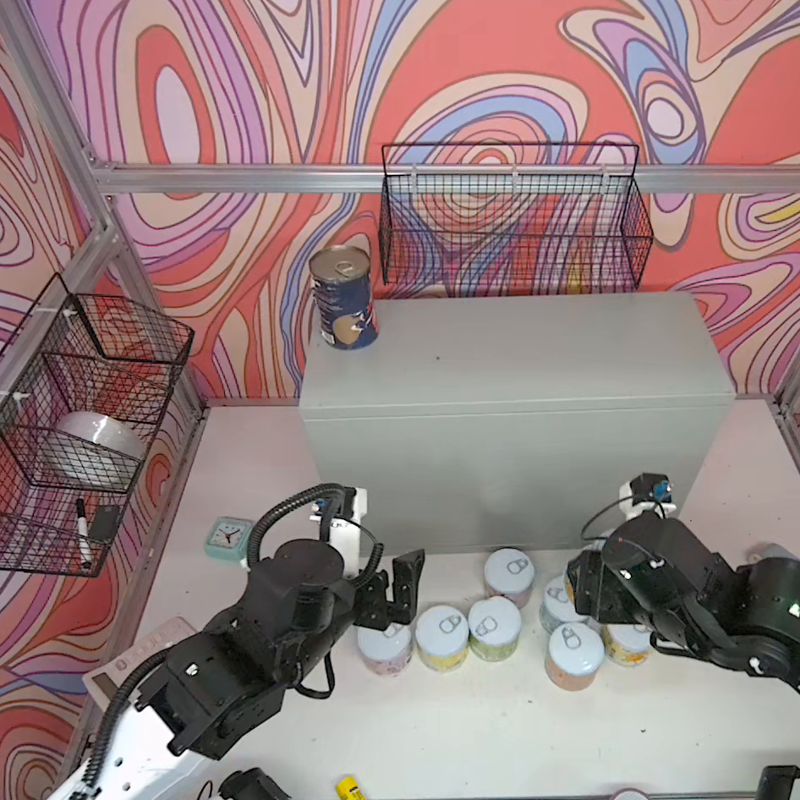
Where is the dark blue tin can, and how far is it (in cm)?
(341, 274), 73.4 cm
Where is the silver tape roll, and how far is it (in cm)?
(96, 447), 71.3 cm
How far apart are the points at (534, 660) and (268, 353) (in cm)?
74.4
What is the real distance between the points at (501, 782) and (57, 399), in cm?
76.3
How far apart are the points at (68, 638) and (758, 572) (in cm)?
89.1
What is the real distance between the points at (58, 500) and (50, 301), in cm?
27.1
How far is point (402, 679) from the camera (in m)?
0.883
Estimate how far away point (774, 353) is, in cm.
121.9
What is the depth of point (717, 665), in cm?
46.5
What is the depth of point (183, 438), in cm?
122.7
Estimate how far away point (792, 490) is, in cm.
111.9
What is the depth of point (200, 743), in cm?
44.8
